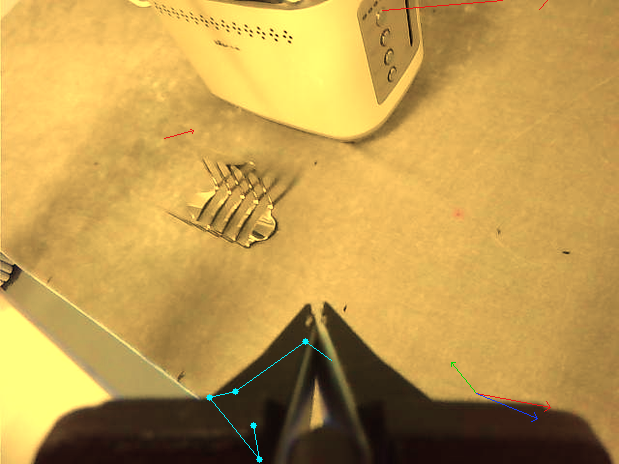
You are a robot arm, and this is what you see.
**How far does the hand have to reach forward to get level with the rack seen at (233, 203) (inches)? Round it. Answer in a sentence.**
In the pointing direction, the distance still to close between the jaws and the rack seen at (233, 203) is 14 in.

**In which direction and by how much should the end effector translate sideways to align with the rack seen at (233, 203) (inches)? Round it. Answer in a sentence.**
The lateral shift required before the jaws line up with the rack seen at (233, 203) is 4 in to the left.

